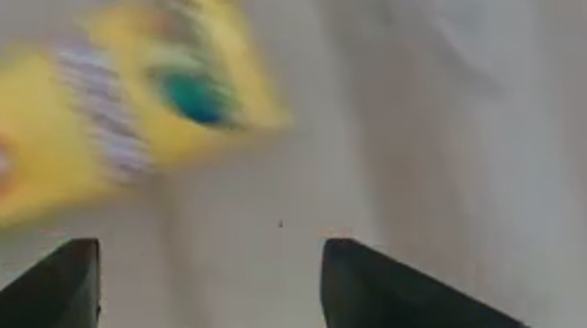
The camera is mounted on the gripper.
Who's closer to the camera, the surface at (x=182, y=112) or the surface at (x=474, y=267)? The surface at (x=182, y=112) sits closer.
How far is the surface at (x=246, y=171) from me, looking through this camera? Around 6.2 inches.
What's the camera's distance to the surface at (x=382, y=125)? 6.4 inches from the camera.
Depth reading at the surface at (x=114, y=108)? The surface at (x=114, y=108) sits about 5.2 inches away.
Give me the direct distance from the surface at (x=114, y=108) to the surface at (x=526, y=55). Just about 3.6 inches.
How far is the surface at (x=235, y=130) from where the picture was taken? 5.6 inches, roughly.
For the log: distance between the surface at (x=382, y=125) and the surface at (x=235, y=130)? About 1.4 inches.
Distance from camera to the surface at (x=526, y=55): does it exceed 5 inches? Reply YES or NO. YES
